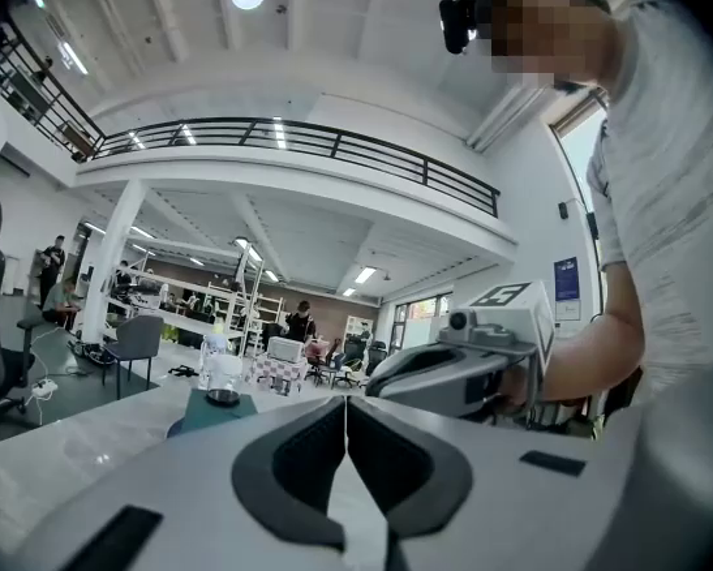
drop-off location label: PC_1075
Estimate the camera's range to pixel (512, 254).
I'd say 7.8 feet.
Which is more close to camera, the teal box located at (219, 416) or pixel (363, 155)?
The closer one is the teal box located at (219, 416).
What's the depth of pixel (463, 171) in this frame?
Somewhere near 9.3 feet.
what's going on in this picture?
a wide-angle view from a gripper in a big white workspace with a railed balcony, with someone in a light t-shirt holding another gripper-like device on the right and a few people in the background.
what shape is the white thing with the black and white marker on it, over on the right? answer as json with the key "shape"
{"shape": "cube"}
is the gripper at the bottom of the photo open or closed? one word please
closed
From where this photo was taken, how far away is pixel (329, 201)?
Pixel (329, 201) sits about 6.7 feet away.
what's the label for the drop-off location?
it's PC_1075
